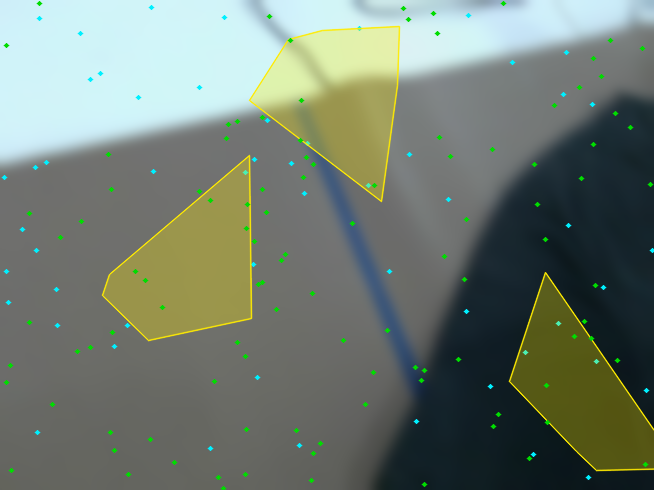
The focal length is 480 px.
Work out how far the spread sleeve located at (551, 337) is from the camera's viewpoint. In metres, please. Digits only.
0.309
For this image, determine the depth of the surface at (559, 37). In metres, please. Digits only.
0.589
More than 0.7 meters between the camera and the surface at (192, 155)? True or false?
false
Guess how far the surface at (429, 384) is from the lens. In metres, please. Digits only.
0.288
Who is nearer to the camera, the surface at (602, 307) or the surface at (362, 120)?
surface at (602, 307)
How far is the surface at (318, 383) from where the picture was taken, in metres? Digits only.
0.287
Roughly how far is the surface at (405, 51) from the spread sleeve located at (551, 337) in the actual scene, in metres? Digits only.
0.379
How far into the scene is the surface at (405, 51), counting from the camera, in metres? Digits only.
0.551
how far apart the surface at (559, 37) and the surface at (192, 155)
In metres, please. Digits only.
0.496
